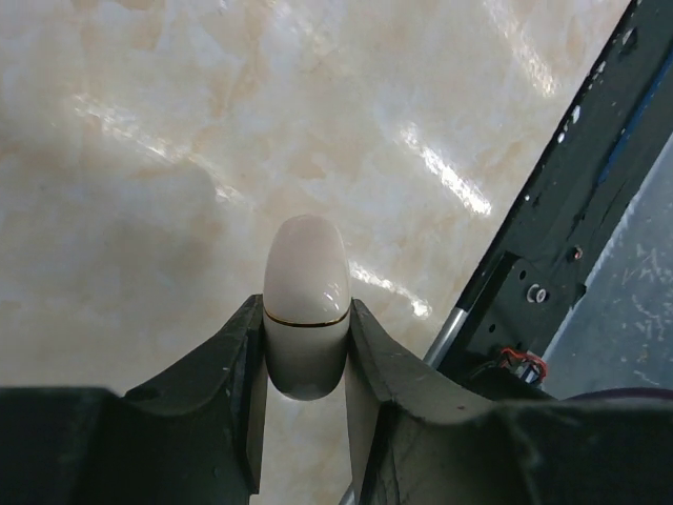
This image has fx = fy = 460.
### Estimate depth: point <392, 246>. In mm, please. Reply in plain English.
Point <392, 246> sits 246 millimeters from the camera.

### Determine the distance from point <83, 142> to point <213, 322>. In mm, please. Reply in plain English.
Taking depth into account, point <83, 142> and point <213, 322> are 90 millimeters apart.

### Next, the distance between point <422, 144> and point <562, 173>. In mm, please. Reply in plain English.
A straight line from point <422, 144> to point <562, 173> would be 131 millimeters long.

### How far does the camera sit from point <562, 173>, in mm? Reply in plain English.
The image puts point <562, 173> at a depth of 313 millimeters.

